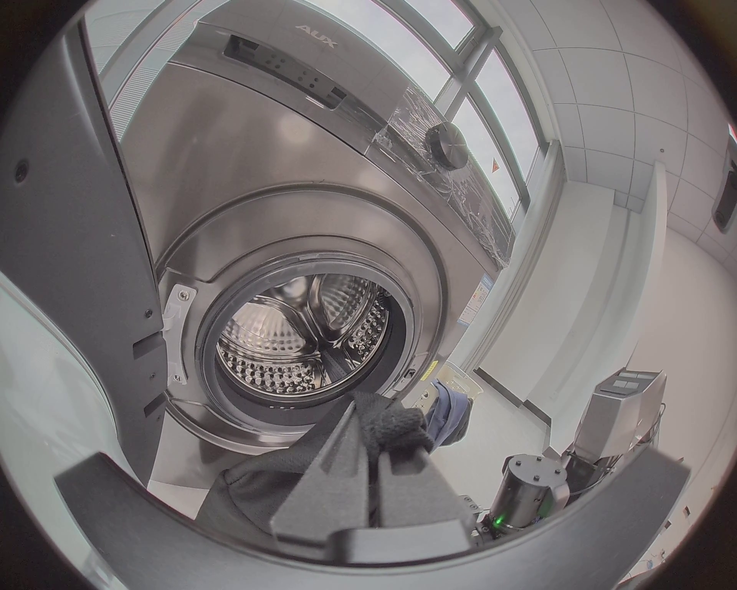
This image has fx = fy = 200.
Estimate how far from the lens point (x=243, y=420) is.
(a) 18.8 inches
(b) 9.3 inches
b
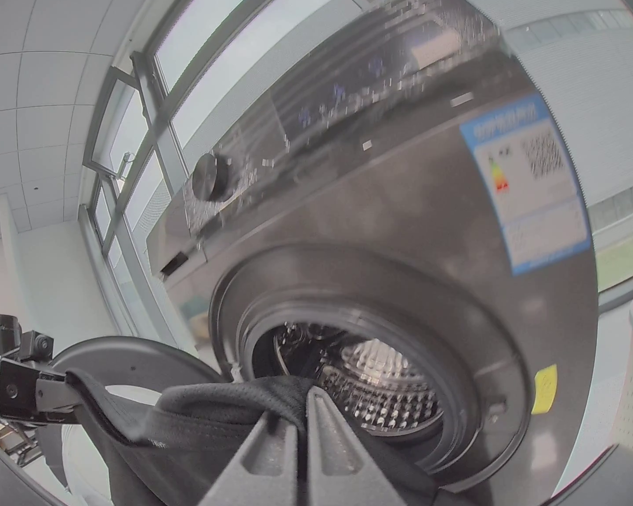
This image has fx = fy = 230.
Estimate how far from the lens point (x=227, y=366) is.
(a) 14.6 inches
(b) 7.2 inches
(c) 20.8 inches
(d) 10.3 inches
a
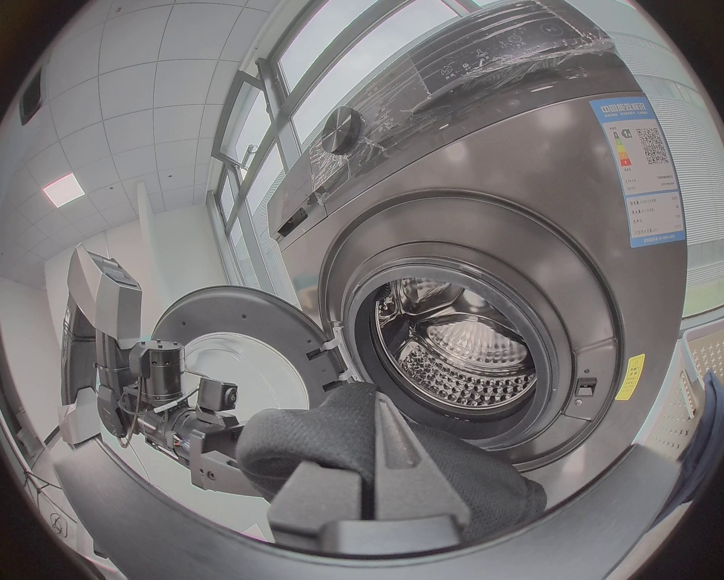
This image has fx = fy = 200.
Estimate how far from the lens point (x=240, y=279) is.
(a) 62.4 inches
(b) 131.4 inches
b
